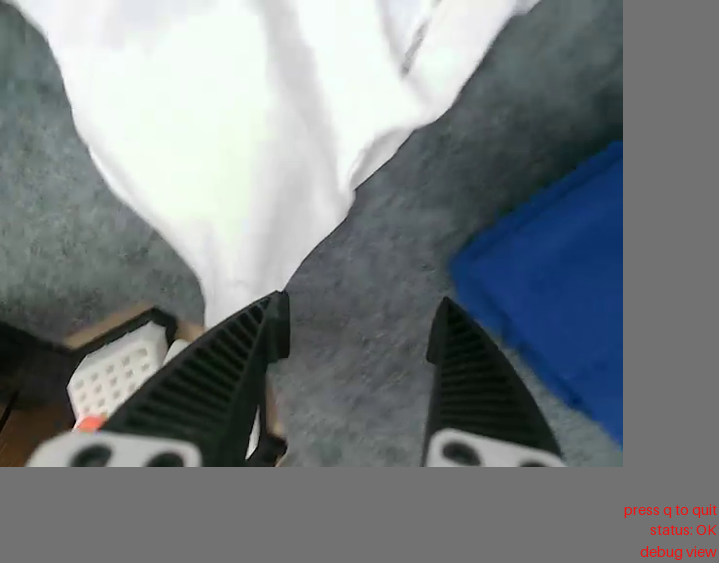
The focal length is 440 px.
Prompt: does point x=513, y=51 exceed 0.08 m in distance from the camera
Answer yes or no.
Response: yes

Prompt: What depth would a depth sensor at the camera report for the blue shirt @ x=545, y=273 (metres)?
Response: around 0.187 m

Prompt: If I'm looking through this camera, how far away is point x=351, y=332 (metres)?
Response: around 0.242 m

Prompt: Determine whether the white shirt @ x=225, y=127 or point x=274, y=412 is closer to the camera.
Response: the white shirt @ x=225, y=127

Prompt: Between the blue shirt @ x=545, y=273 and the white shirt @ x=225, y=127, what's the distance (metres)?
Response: around 0.152 m

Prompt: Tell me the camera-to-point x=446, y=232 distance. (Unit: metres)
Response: around 0.216 m

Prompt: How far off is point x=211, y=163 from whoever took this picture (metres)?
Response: around 0.202 m

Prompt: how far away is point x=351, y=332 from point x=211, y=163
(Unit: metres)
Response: around 0.117 m

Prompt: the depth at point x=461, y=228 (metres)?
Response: around 0.215 m

